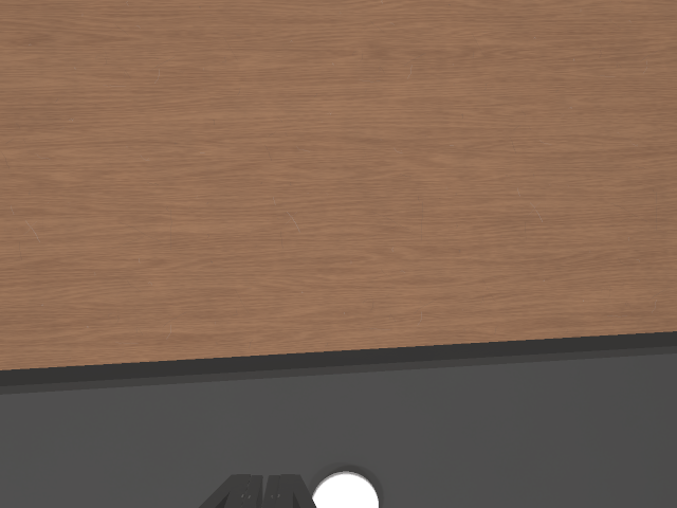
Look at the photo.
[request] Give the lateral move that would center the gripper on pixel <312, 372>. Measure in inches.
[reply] Right by 0.3 in.
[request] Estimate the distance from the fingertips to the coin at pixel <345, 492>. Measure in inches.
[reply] Around 2.8 in.
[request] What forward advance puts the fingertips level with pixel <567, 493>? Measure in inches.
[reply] Around 2.6 in.
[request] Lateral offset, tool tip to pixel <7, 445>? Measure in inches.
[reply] Left by 3.2 in.
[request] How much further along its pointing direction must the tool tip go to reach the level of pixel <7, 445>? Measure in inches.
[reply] Around 2.3 in.
